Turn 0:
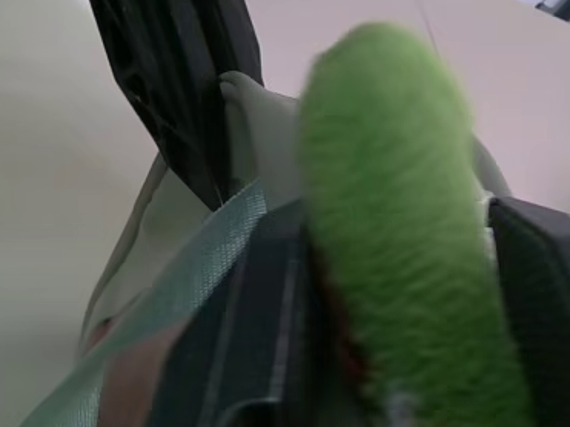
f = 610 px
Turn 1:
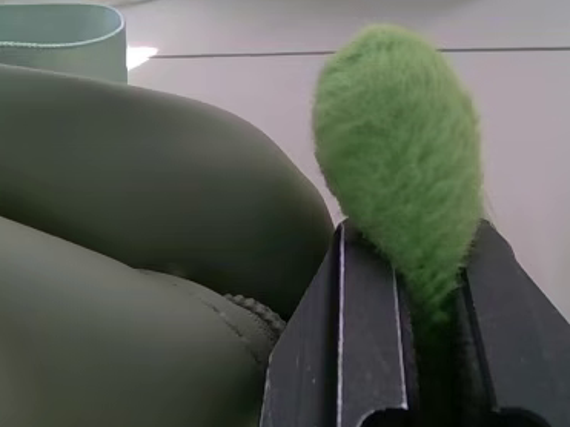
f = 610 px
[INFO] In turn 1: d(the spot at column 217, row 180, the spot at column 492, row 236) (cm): 4
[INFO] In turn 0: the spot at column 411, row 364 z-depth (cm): 7
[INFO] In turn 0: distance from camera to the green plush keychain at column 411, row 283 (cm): 7
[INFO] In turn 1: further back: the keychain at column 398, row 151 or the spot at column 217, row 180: spot at column 217, row 180
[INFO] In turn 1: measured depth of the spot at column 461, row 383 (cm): 6
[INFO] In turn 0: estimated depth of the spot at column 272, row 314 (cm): 7
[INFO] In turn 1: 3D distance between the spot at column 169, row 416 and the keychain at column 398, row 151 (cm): 4
